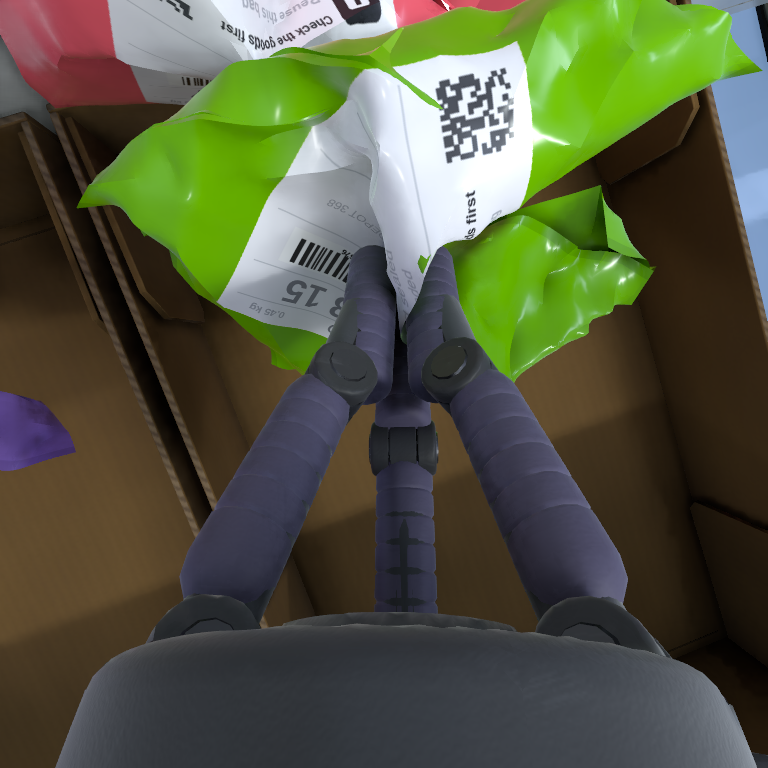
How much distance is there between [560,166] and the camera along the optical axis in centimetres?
9.4

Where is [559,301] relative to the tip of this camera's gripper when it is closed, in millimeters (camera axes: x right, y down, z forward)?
(58, -5, 34)

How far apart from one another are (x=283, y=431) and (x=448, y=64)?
0.242ft

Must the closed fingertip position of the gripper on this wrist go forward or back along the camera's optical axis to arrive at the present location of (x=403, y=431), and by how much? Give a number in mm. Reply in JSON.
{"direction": "back", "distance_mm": 18}

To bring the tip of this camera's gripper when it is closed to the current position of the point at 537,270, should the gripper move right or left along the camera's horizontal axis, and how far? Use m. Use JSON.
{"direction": "right", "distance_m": 0.049}

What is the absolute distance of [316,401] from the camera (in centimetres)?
8.5

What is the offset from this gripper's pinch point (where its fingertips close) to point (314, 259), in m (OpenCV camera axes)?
(-0.027, -0.015, 0.014)

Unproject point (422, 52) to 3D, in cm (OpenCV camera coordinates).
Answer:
(0.7, -6.2, 8.5)

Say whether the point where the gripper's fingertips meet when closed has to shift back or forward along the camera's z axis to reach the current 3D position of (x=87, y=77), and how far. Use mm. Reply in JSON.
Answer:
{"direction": "forward", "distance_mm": 30}

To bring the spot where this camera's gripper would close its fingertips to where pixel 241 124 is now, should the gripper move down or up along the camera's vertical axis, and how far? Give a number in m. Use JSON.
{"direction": "up", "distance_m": 0.033}

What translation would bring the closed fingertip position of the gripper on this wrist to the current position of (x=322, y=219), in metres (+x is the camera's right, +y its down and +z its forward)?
(-0.023, -0.023, 0.004)

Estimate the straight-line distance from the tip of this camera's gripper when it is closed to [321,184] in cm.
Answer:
3.6

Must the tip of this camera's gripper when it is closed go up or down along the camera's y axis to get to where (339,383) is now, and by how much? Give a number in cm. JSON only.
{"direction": "down", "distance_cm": 2.4}

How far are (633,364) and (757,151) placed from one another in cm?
43.5

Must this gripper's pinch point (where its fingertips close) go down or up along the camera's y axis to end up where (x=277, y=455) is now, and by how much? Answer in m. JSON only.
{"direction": "down", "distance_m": 0.036}

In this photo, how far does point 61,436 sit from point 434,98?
222 mm

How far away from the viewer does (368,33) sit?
0.12m

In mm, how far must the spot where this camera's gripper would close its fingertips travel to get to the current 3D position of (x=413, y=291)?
26

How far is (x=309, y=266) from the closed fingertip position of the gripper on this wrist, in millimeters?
35

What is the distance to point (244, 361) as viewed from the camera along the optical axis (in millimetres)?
310
